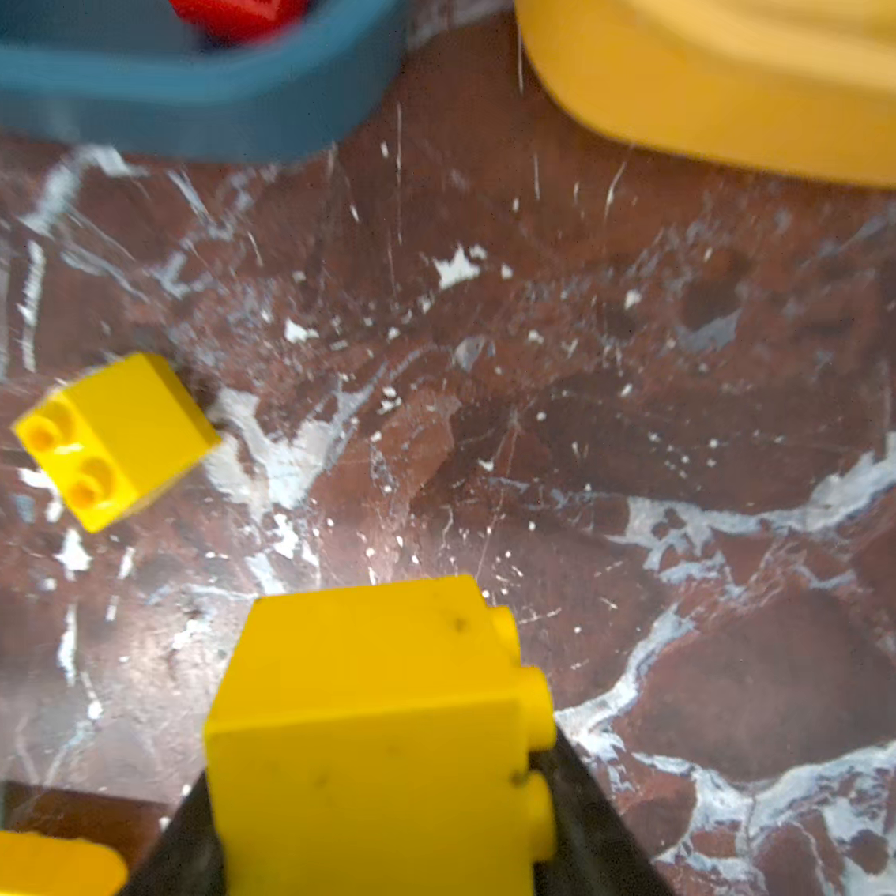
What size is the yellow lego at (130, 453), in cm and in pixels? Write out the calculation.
True size ~ 3.4 cm
Edge pixels: (78, 380), (159, 493)
Size in pixels = sqrt((159 - 78)**2 + (493 - 380)**2) = 139 px
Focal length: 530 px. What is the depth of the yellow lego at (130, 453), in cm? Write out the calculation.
Distance from the camera = focal length * true size / size in pixels = 530 * 3.4 / 139 = 13.0 cm
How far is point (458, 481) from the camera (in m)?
0.161
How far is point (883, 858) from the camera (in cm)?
16.8
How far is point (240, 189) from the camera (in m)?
0.155
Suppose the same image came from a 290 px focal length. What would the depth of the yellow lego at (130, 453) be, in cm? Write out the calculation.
Distance from the camera = focal length * true size / size in pixels = 290 * 3.4 / 139 = 7.1 cm
